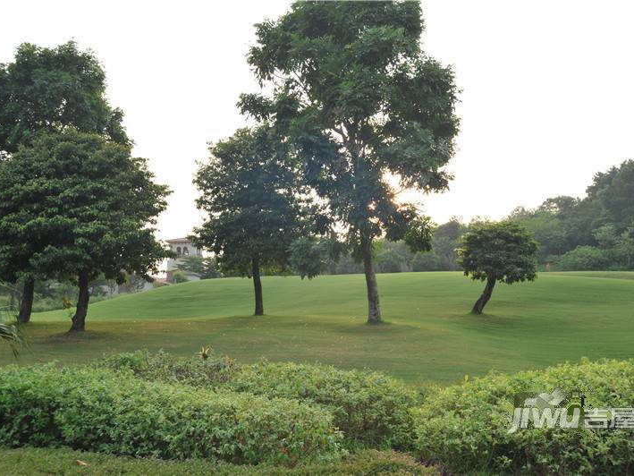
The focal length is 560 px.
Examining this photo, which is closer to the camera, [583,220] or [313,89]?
[313,89]

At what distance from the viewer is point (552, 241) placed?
70207mm

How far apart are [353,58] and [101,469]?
19.7 meters

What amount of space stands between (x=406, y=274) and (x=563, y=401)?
46651 mm

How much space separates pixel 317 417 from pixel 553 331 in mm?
22317

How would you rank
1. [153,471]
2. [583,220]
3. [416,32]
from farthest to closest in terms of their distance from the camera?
[583,220] → [416,32] → [153,471]

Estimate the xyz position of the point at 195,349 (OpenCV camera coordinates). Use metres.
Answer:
(-3.82, 3.49, 17.48)

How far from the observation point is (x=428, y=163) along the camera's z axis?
21491mm

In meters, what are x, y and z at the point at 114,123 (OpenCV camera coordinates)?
(-9.69, -5.49, 26.60)

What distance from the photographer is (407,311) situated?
32.9 metres

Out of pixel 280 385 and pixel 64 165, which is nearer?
pixel 280 385

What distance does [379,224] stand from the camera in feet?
78.2

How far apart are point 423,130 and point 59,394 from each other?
18301mm

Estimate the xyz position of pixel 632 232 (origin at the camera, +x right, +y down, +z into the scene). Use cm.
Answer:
(3489, -64, 6127)

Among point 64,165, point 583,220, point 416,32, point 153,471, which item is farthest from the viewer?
point 583,220

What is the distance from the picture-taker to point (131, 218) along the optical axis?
66.3ft

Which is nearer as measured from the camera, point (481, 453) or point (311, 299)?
point (481, 453)

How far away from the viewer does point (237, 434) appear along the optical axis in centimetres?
564

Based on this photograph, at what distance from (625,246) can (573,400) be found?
60.4 meters

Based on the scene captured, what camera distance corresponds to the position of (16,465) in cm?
542

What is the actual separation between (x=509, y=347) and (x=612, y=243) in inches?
2035

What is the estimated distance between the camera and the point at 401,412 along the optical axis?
6.86 metres

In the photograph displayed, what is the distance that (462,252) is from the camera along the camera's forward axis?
30.5m
